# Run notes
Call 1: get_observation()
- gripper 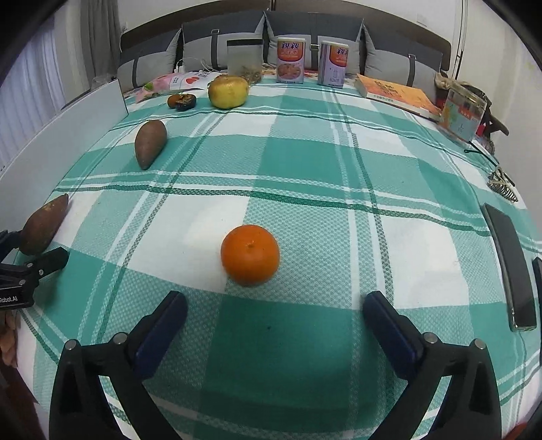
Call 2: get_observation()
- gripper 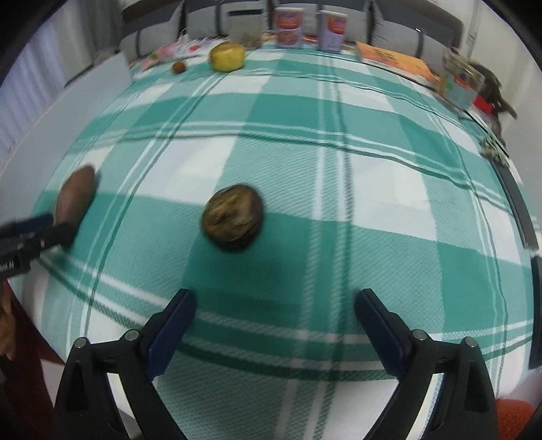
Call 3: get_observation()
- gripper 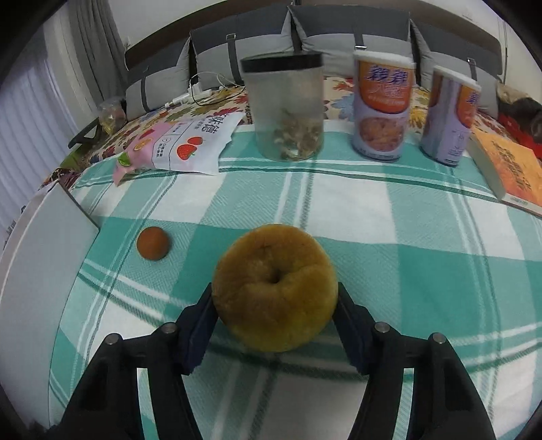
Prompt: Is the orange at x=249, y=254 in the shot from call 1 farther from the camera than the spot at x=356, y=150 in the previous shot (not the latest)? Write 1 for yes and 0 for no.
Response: 0

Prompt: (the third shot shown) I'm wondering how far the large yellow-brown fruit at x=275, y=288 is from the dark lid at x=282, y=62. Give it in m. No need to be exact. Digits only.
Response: 0.18

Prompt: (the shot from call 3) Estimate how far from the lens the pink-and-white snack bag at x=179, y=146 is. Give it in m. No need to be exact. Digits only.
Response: 0.23

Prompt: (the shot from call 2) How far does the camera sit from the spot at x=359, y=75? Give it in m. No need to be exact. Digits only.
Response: 0.27

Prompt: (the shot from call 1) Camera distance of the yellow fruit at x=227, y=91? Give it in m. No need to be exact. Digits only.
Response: 0.25

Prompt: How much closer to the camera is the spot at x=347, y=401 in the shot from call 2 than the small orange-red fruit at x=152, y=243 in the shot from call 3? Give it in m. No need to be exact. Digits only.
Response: 0.07

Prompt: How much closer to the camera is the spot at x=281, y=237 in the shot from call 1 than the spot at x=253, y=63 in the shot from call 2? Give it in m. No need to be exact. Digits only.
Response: 0.16

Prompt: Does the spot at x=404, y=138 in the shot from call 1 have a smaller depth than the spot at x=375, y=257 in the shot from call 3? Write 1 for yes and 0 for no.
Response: 0

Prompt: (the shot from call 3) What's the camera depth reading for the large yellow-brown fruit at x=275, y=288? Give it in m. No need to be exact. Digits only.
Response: 0.09

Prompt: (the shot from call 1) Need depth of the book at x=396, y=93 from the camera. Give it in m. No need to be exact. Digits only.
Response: 0.35

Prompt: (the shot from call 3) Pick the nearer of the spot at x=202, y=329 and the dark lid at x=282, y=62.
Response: spot at x=202, y=329

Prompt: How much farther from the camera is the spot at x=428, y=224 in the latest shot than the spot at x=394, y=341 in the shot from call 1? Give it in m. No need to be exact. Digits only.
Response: 0.07

